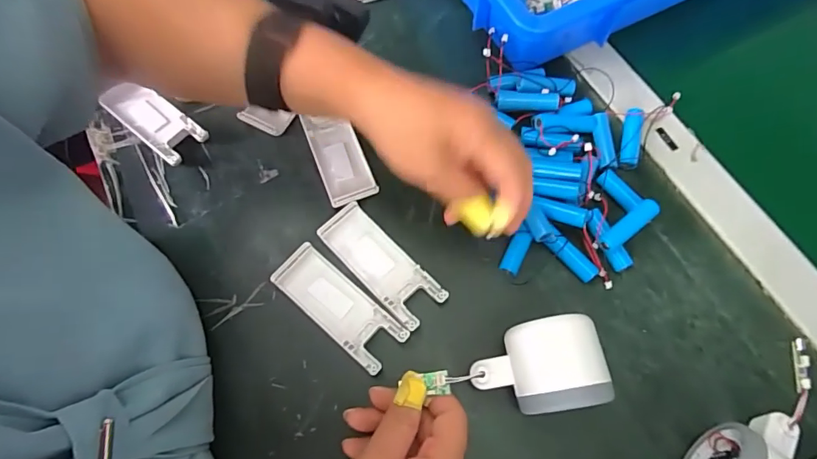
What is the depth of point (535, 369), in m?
0.28
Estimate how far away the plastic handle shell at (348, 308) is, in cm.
34.6
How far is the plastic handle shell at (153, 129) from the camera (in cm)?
40.5
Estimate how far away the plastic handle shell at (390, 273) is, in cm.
35.4
